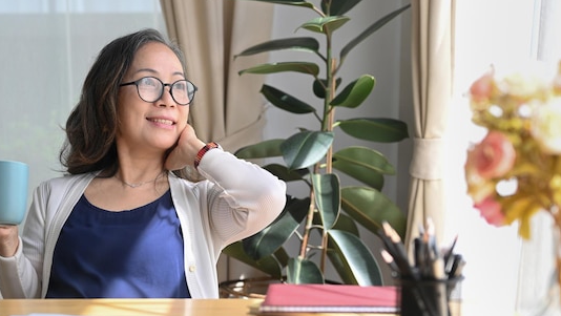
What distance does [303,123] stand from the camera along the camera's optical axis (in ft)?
10.4

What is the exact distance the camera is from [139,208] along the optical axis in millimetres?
1796

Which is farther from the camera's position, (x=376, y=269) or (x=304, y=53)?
(x=304, y=53)

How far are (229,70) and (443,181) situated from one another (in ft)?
3.20

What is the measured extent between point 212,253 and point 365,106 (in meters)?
1.50

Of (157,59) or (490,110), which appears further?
(157,59)

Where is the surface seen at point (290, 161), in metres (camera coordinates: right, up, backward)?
(0.03, -0.01, -2.35)

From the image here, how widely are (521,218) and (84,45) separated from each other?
2674 millimetres

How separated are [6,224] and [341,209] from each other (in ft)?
5.71

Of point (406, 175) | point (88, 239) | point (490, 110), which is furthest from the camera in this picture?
point (406, 175)

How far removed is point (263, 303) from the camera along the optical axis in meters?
1.17

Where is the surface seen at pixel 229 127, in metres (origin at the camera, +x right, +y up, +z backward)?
(-0.21, 0.12, -3.05)

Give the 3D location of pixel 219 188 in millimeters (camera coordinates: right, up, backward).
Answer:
(-152, -75, -1855)

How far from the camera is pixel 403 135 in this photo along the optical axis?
8.82 ft

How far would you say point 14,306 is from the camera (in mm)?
1323

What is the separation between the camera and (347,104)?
2580 mm

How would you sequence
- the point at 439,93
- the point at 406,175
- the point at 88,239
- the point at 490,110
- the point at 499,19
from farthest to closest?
the point at 406,175 → the point at 439,93 → the point at 499,19 → the point at 88,239 → the point at 490,110

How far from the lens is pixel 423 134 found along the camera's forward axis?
8.78ft

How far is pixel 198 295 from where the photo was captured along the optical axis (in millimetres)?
1707

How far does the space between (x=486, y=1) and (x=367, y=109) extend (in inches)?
36.6

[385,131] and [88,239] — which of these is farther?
[385,131]

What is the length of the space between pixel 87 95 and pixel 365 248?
111 cm

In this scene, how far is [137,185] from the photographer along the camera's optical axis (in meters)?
1.87
